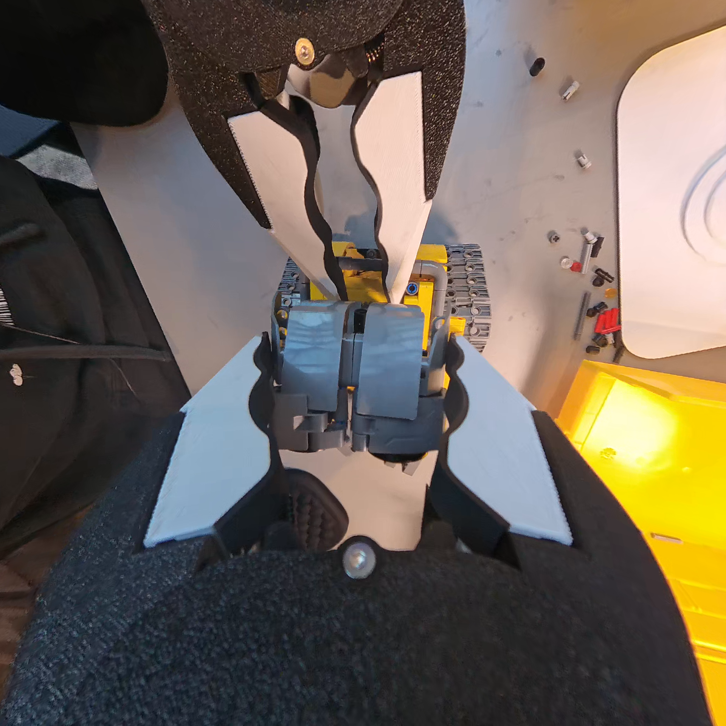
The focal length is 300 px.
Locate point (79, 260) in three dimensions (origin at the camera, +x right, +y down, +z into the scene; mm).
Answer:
(-253, -92, 272)

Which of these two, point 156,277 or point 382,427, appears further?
point 156,277

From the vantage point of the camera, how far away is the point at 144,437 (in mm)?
336

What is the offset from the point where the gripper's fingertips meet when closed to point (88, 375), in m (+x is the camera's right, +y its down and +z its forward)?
(-0.254, 0.026, 0.129)

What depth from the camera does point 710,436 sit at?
11.59 inches

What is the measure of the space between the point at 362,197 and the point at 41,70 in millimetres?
269

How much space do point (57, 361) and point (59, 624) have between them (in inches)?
11.93

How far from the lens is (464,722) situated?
3.7 centimetres

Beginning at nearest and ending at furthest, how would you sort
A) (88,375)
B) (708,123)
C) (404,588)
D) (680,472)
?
(404,588), (708,123), (88,375), (680,472)

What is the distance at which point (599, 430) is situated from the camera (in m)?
0.308

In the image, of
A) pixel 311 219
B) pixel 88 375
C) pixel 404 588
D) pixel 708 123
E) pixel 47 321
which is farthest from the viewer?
pixel 88 375

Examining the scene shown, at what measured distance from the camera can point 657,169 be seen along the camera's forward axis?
0.751 ft

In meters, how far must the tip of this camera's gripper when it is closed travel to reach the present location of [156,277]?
0.281

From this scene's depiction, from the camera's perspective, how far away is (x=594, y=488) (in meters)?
0.068

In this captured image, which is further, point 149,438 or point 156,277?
point 149,438

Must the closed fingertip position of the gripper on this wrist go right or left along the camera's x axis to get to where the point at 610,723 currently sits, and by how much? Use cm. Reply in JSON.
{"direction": "right", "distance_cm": 3.0}

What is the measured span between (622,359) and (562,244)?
0.124 metres

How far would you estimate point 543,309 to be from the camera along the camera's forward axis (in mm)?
278

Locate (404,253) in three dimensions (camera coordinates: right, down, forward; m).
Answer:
(0.019, -0.052, 0.144)

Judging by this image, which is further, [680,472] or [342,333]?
[680,472]

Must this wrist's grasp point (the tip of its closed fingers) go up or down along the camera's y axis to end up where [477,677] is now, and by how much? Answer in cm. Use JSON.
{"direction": "down", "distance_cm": 5.6}

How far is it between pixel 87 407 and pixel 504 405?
1.172 ft

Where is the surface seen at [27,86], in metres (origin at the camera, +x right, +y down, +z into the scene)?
(-0.275, -0.227, 0.250)

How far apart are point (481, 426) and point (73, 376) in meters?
0.343

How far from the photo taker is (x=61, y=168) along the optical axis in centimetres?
79.9

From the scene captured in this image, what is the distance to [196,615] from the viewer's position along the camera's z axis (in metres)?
0.045

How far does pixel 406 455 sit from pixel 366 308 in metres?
0.069
